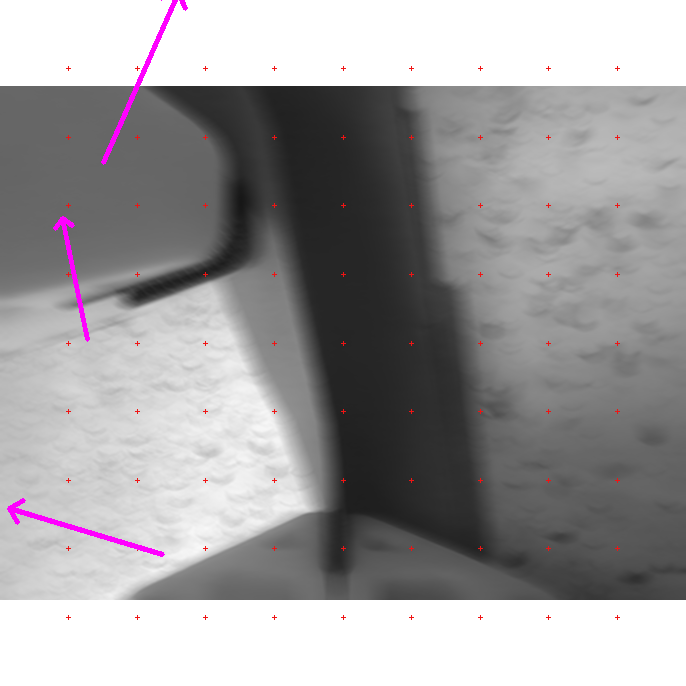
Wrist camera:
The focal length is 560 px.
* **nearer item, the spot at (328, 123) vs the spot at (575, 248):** The spot at (575, 248)
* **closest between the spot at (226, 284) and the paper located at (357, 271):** The paper located at (357, 271)
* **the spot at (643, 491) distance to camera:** 72 millimetres
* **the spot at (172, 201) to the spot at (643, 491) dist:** 68 millimetres
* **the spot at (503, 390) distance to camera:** 85 millimetres
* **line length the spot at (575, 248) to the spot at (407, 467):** 43 millimetres
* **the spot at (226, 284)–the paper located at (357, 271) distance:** 42 millimetres
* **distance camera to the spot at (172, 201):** 65 millimetres
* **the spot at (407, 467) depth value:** 93 millimetres
